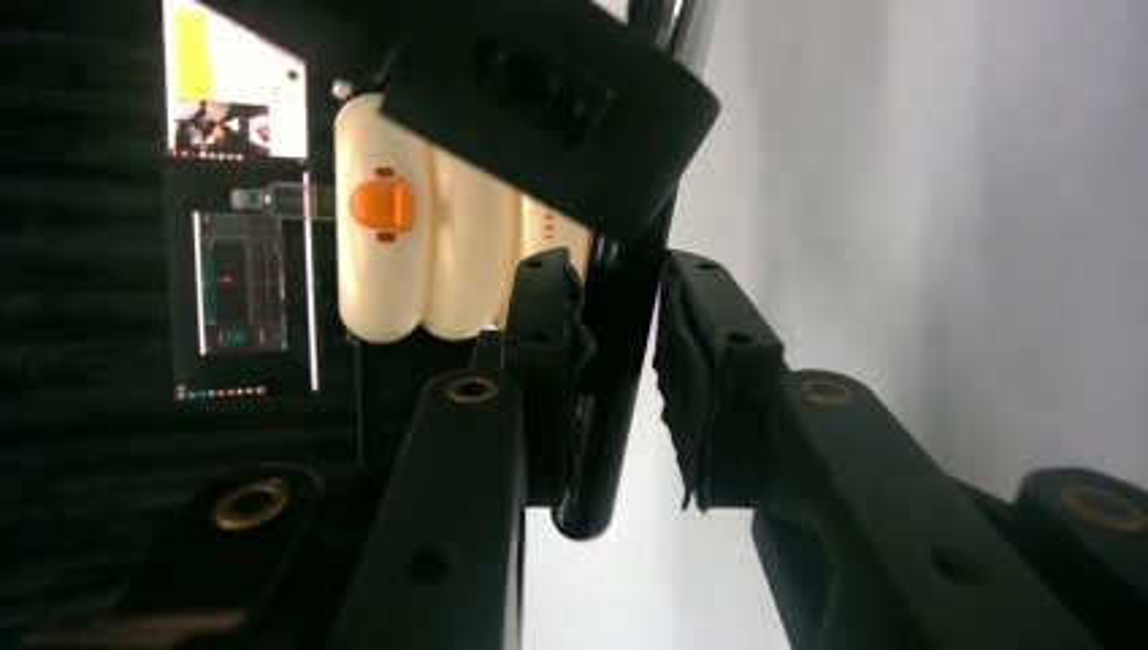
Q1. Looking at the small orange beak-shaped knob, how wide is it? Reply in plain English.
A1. Approximately 2.2 centimeters.

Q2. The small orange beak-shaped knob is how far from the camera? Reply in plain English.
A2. Depth: 20.5 centimeters.

